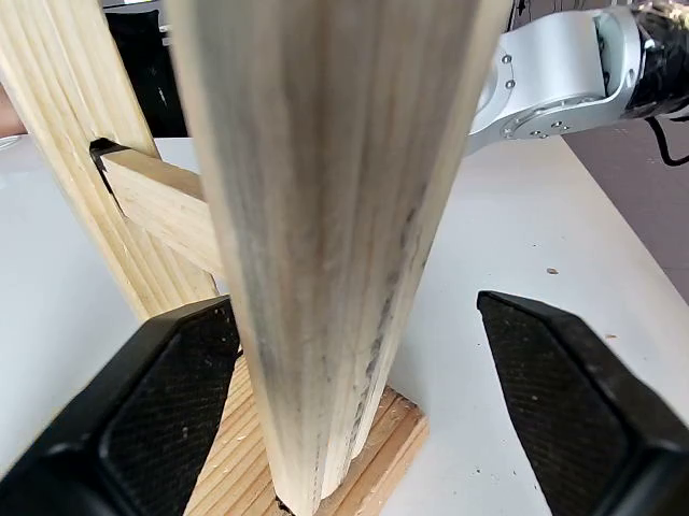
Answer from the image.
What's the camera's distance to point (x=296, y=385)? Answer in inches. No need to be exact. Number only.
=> 3
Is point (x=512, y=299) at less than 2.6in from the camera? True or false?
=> False.
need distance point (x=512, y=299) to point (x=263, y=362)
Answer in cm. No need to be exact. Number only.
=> 7
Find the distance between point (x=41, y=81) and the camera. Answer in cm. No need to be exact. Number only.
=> 11
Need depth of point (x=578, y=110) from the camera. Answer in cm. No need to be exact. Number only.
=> 20
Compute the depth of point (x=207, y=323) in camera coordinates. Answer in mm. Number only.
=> 76
